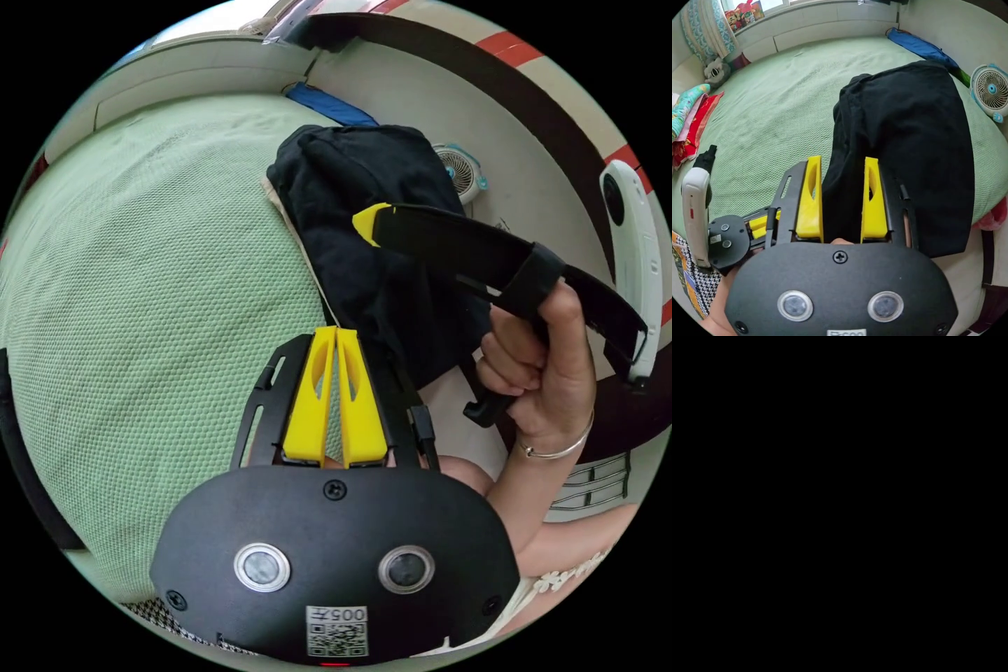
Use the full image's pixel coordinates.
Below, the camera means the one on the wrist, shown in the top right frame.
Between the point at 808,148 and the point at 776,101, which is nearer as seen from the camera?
the point at 808,148

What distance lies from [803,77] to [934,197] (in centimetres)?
75.7

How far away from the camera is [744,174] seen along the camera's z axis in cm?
38.0

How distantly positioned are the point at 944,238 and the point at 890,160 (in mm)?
172

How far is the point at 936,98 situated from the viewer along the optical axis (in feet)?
0.613

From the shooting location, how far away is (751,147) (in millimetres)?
417

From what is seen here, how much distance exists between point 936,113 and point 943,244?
0.788 ft

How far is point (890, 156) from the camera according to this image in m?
0.195

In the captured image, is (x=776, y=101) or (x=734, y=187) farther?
(x=776, y=101)

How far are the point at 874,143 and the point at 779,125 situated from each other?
0.389 metres

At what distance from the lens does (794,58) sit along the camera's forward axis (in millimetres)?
737

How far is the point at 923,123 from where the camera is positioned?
18.7 cm

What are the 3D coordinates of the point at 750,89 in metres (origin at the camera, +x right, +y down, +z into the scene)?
(-0.613, -0.515, 0.619)

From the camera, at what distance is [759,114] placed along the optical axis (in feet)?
1.572

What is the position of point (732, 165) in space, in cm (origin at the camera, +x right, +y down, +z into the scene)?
(-42.9, -0.3, 39.8)

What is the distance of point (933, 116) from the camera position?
184 millimetres

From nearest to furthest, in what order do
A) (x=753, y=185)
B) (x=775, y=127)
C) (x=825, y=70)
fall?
1. (x=753, y=185)
2. (x=775, y=127)
3. (x=825, y=70)
